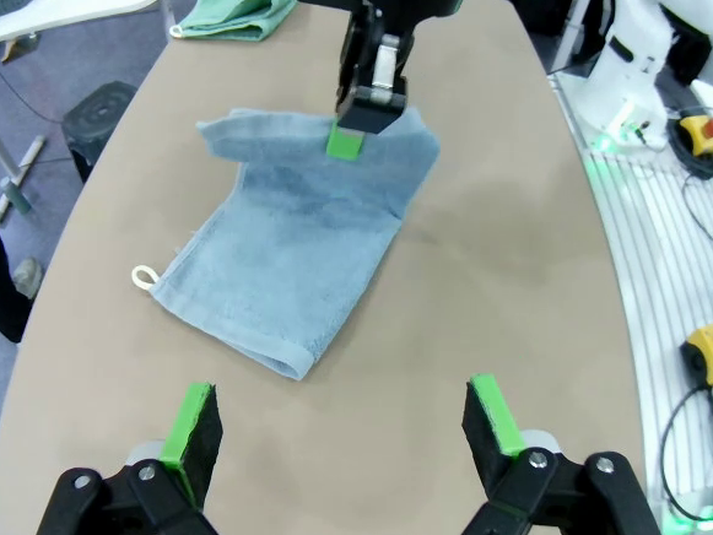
which of the spot at pixel (70,73) and the spot at pixel (358,315) does the camera see from farther away
The spot at pixel (70,73) lies farther out.

Which of the spot at pixel (75,382) and the spot at pixel (554,128) is at the front, depth-wise?
the spot at pixel (75,382)

closer one? the spot at pixel (158,285) / the spot at pixel (581,4)
Looks like the spot at pixel (158,285).

